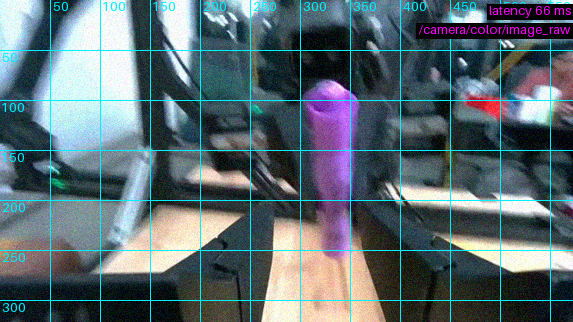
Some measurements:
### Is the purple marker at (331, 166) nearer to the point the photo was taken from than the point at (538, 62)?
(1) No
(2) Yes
2

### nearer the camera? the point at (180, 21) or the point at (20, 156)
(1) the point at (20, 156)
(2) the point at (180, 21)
1

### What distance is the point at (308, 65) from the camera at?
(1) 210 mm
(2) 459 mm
1

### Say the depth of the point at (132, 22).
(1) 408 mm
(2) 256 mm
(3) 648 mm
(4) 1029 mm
1

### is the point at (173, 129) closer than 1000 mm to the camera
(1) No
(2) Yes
2

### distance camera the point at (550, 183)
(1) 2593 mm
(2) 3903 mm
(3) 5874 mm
1

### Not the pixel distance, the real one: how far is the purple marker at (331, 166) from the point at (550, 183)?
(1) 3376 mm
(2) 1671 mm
1

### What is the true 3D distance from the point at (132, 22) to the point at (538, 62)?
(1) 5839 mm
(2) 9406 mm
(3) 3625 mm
3

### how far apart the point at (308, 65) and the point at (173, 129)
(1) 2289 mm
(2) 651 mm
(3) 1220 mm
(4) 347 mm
4

